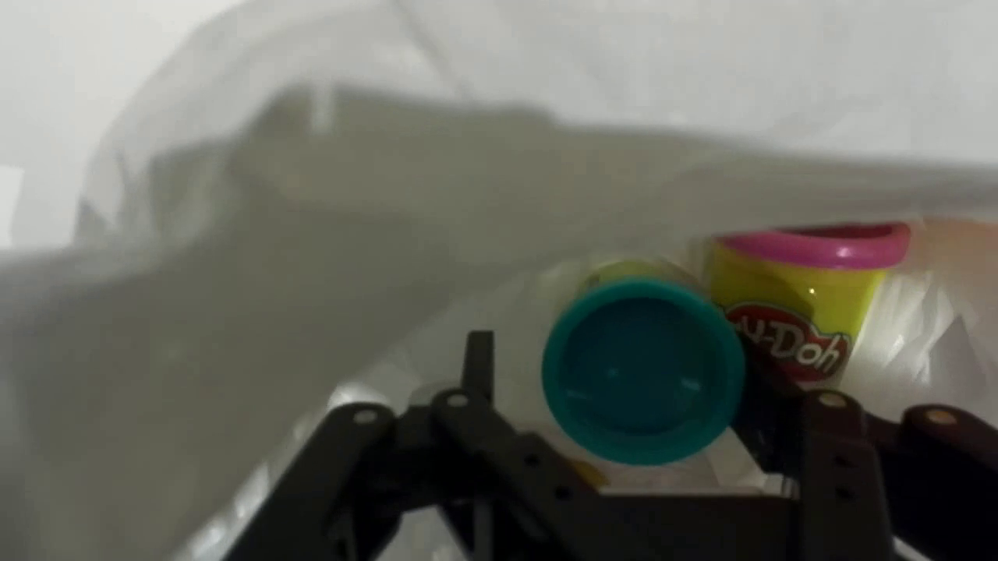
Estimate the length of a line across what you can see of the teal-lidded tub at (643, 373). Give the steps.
Physical size ≈ 5.3 cm
Opposite edges: (571, 438), (708, 301)
Apparent size = √((708 - 571)² + (438 - 301)²) = 194 px
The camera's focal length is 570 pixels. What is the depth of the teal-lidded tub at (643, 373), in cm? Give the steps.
Depth = focal length × physical size / apparent size = 570 × 5.3 / 194 = 15.6 cm
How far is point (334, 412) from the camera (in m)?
0.115
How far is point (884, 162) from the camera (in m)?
0.180
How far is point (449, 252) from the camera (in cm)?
20.2
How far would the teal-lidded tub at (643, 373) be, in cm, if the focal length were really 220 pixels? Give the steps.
Depth = focal length × physical size / apparent size = 220 × 5.3 / 194 = 6.0 cm
